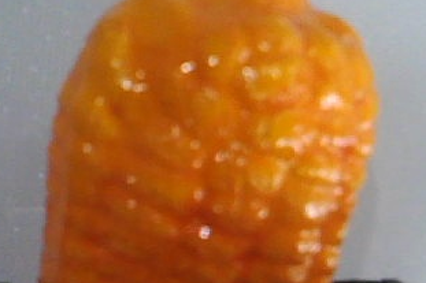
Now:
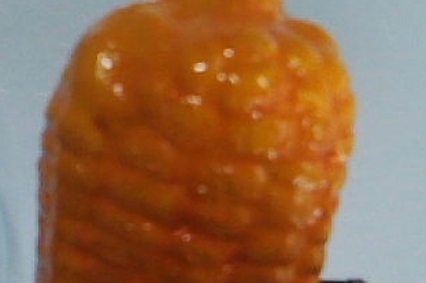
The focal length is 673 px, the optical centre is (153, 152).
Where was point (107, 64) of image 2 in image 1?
moved
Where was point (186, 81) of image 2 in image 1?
moved
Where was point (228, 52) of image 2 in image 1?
moved
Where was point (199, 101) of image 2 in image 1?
moved
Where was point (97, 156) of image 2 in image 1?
moved
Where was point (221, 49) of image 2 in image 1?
moved
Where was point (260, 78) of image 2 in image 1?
moved
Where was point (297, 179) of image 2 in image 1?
moved
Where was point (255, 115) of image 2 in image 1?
moved
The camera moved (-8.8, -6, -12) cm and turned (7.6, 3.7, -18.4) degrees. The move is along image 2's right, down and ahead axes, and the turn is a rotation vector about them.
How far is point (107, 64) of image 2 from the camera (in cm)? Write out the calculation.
In image 1: it moved, so can't triangulate
Estimated depth ≈ 8.2 cm
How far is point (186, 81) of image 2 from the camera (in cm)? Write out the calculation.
In image 1: it moved, so can't triangulate
Estimated depth ≈ 8.0 cm
